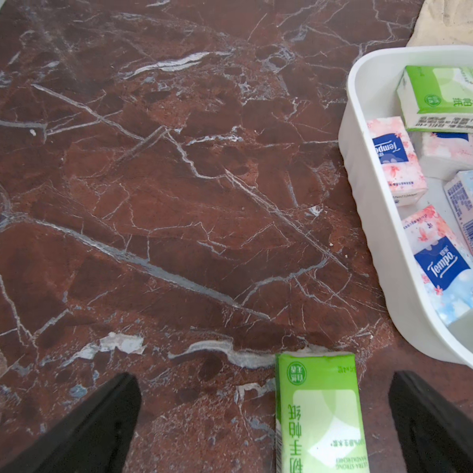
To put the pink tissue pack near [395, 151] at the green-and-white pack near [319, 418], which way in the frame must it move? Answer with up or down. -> Down.
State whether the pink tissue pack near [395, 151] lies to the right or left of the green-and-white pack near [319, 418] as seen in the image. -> Right.
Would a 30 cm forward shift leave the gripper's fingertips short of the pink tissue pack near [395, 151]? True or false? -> False.
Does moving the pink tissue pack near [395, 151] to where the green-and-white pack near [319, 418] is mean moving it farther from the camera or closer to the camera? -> Closer.
